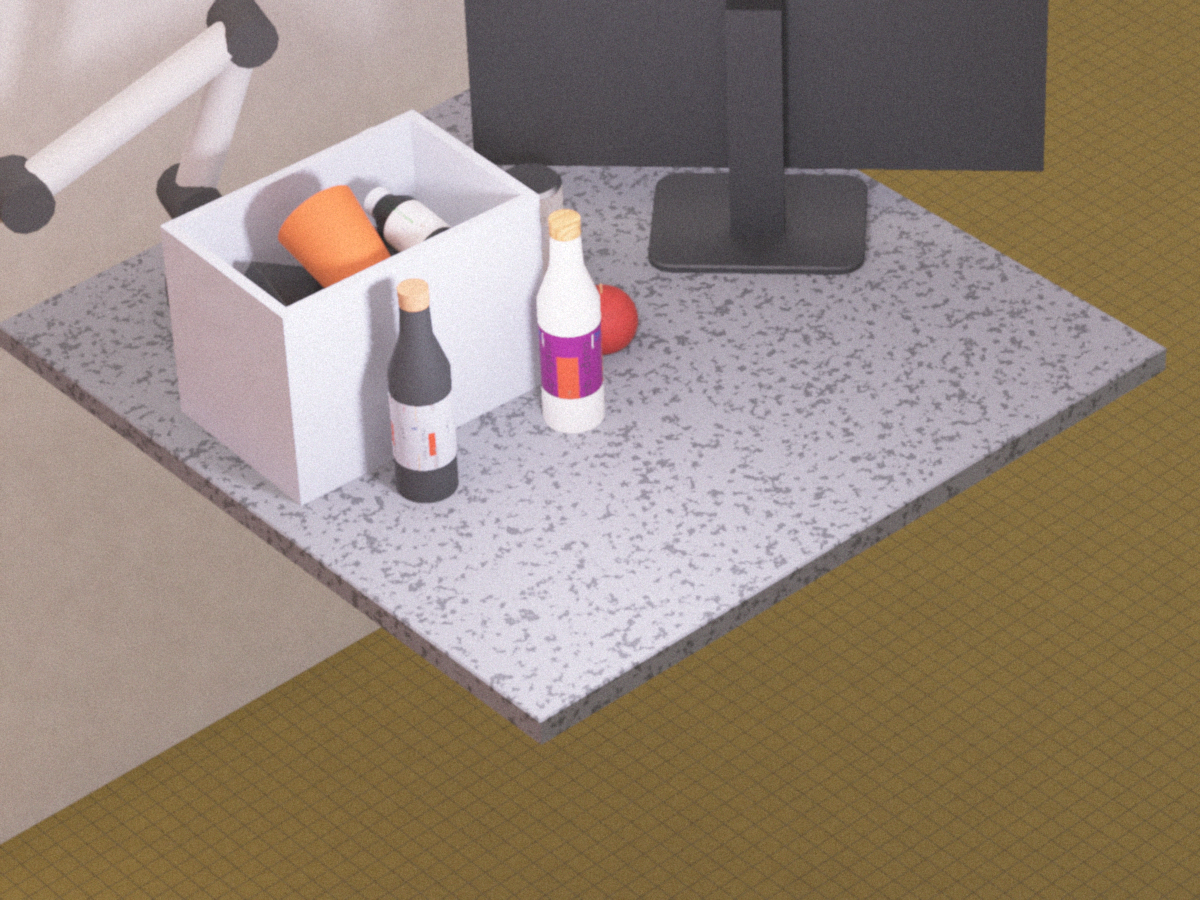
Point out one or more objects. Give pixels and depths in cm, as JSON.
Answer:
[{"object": "cup", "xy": [332, 236], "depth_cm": 428.0}]

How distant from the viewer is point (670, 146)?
4.592 metres

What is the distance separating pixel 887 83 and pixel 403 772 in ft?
4.004

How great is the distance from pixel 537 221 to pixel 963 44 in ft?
1.590

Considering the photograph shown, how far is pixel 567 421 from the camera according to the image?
4.376m

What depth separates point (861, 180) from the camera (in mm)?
4693

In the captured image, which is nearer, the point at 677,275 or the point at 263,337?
the point at 263,337

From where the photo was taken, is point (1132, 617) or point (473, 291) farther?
point (1132, 617)

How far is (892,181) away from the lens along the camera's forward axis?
20.620 ft

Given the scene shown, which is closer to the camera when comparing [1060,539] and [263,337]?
[263,337]

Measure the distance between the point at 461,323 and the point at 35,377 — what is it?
0.798 metres

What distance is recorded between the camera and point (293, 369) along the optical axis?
4.215 m

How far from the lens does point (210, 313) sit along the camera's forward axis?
429.3 cm

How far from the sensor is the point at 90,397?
446.9cm

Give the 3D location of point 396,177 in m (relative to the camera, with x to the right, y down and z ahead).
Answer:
(-0.200, -0.268, 4.459)

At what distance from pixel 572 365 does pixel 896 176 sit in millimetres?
2030

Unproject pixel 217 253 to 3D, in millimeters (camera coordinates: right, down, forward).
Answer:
(-367, -189, 4350)

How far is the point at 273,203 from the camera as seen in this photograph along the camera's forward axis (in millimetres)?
4367
